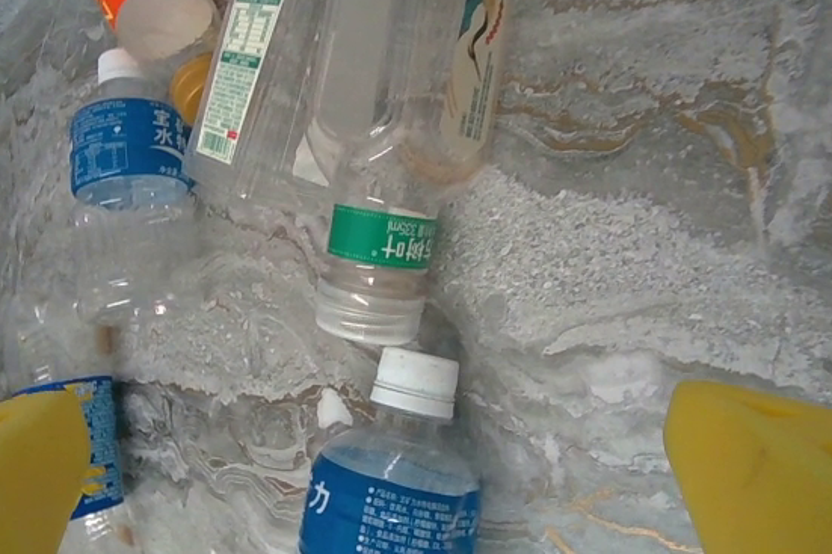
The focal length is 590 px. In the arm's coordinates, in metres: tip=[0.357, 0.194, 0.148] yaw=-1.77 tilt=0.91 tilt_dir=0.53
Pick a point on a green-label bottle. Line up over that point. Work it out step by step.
Green-label bottle: at (382, 239)
Spot straight below the gripper: (641, 353)
Offset right in the image ~ -0.069 m
Offset up in the image ~ 0.039 m
Image right, in the arm's axes = (cos(yaw), sin(yaw)) = (cos(-1.77), sin(-1.77)) = (-0.198, -0.980)
Image up, in the arm's axes = (-sin(yaw), cos(yaw)) = (0.980, -0.198)
Move = offset right * image right + offset up * image up = -0.069 * (-0.198, -0.980) + 0.039 * (0.980, -0.198) = (0.052, 0.060) m
Target = tip + move = (0.357, 0.194) + (0.052, 0.060) = (0.409, 0.254) m
Length of the move = sqrt(0.052**2 + 0.060**2) = 0.079 m
Lined up before the move (within 0.02 m)? 0.079 >= 0.02, so no
